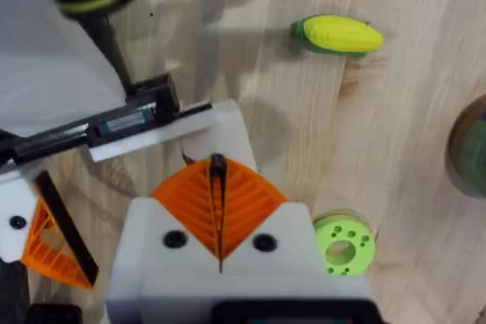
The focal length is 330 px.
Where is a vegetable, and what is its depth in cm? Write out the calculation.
Location: (338, 34)
Edges: (291, 29), (383, 39)
Apparent span = √((383 - 291)² + (39 - 29)²) = 93 px
True span ≈ 8.9 cm
Distance from the camera = focal length × true span / apparent span = 330 × 8.9 / 93 = 31.6 cm
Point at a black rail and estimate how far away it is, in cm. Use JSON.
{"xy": [127, 117], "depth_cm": 17.0}
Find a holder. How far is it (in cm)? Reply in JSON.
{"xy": [224, 130], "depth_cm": 18.9}
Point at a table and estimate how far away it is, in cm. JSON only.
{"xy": [388, 108], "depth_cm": 37.0}
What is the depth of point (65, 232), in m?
0.22
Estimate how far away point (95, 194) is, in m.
0.40
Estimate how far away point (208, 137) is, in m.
0.19
